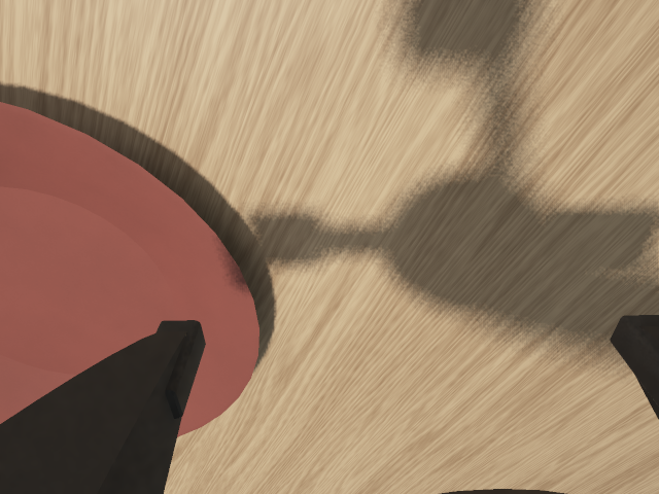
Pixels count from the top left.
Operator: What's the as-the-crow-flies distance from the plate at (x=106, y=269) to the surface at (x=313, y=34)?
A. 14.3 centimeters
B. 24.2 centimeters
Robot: A. 14.3 centimeters
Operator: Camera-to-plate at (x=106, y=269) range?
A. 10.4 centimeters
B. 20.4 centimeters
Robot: B. 20.4 centimeters
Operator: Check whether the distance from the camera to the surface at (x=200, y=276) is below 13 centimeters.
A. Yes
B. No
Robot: B. No
